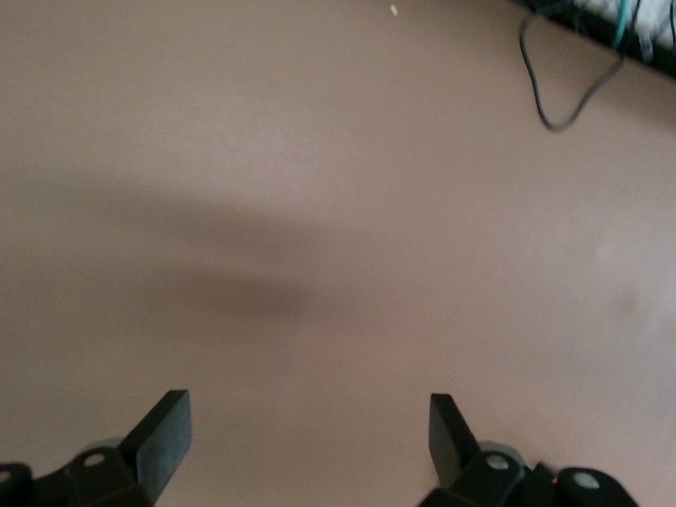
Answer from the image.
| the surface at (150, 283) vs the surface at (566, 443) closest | the surface at (150, 283) |
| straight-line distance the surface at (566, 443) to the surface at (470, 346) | 23.3 centimetres |
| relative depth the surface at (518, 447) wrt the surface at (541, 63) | 9.6 centimetres |
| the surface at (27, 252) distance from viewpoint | 38.4 centimetres |
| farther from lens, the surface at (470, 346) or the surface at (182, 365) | the surface at (470, 346) |
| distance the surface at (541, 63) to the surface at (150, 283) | 49.6 centimetres |
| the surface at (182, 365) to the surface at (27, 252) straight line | 18.3 centimetres |
